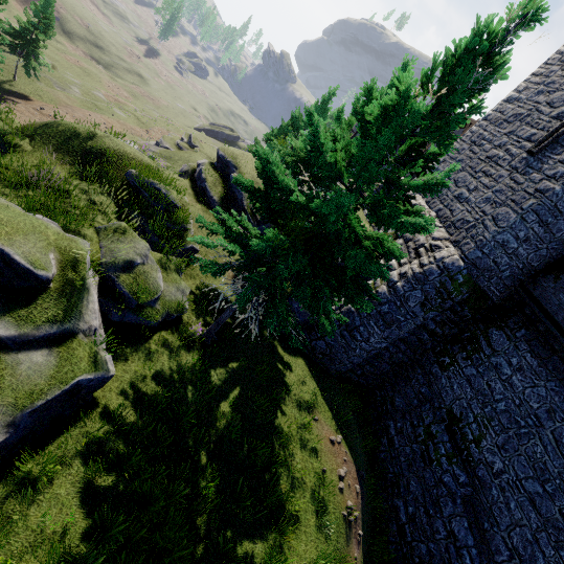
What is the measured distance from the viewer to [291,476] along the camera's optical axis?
10.5m

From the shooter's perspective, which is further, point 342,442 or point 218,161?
point 218,161

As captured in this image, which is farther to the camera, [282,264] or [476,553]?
[476,553]

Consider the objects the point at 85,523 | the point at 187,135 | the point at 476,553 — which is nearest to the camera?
the point at 85,523

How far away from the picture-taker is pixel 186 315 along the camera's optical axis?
528 inches

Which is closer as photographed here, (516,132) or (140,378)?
(140,378)

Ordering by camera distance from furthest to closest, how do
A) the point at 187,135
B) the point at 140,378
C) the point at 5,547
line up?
1. the point at 187,135
2. the point at 140,378
3. the point at 5,547

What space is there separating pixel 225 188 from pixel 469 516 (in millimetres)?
20863

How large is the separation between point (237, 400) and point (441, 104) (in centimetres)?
1021

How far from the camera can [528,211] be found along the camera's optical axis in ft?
44.8

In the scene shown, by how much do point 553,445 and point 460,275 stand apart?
7.06 metres

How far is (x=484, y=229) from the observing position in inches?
587

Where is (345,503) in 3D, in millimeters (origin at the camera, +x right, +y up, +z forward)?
(2205, -7684, 11159)

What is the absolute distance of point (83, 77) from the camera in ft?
193

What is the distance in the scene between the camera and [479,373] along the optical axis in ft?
49.3

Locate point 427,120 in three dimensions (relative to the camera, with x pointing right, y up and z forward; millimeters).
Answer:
(3279, 3611, 7716)

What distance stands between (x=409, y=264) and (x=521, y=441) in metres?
8.51

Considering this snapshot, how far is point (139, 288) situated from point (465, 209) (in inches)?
604

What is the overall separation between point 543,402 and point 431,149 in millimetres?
10844

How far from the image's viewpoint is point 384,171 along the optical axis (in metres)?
8.43

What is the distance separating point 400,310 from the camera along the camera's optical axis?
49.4 ft

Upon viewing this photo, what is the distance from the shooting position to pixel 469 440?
13.9m

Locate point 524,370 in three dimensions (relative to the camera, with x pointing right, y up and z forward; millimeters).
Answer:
(10109, -3726, 13656)
